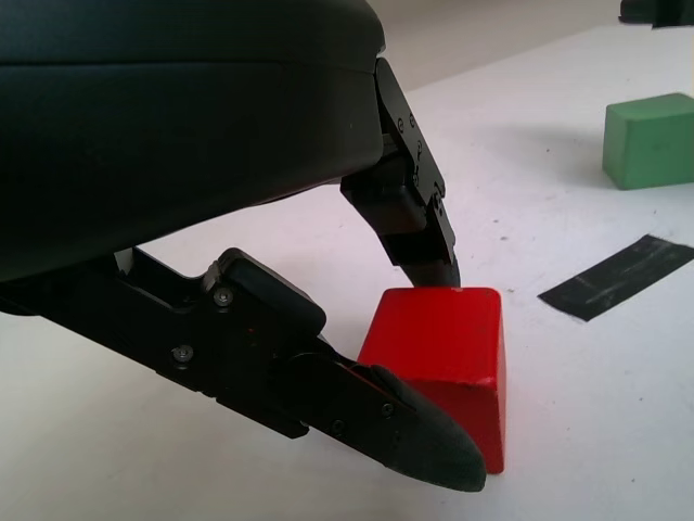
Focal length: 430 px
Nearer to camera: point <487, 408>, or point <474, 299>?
point <487, 408>
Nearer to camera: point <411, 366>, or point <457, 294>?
point <411, 366>
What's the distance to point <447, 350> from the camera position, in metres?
0.134
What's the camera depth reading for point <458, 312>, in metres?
0.147
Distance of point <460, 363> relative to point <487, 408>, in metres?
0.015
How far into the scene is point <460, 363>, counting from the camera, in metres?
0.129
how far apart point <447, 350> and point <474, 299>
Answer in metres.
0.026
